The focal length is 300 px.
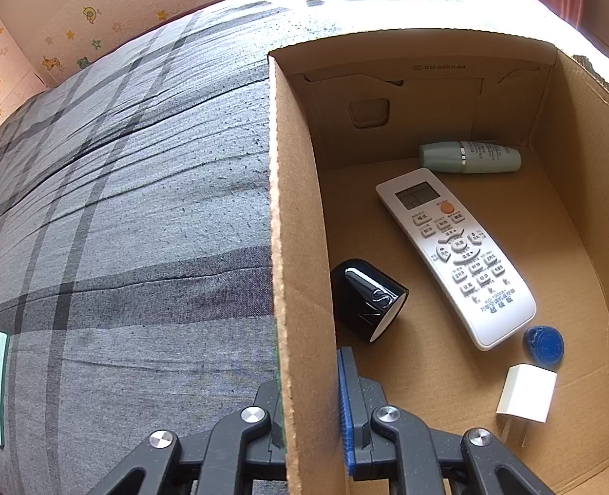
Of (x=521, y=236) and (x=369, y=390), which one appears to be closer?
(x=369, y=390)

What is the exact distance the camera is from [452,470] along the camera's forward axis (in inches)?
2.17

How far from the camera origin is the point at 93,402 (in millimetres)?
180

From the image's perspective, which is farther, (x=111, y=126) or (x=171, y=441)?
(x=111, y=126)

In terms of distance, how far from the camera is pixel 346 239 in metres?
0.20

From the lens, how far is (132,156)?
33.2 cm

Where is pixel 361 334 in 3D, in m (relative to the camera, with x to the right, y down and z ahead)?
(0.030, 0.045, 0.150)

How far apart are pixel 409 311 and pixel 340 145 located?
13.1 cm

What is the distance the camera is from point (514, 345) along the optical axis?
14.5 centimetres

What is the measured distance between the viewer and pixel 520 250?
172mm

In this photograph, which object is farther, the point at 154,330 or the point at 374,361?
the point at 154,330

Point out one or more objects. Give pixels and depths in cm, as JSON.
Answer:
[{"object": "small white charger", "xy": [527, 393], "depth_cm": 11.0}]

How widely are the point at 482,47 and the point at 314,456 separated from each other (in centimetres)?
23.8

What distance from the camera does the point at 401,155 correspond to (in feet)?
0.75

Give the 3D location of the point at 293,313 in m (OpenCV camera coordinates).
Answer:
(-0.003, 0.017, 0.079)

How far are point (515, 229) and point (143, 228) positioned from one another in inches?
12.46

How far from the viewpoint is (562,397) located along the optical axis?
0.387 ft

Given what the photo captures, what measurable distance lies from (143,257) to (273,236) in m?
0.20
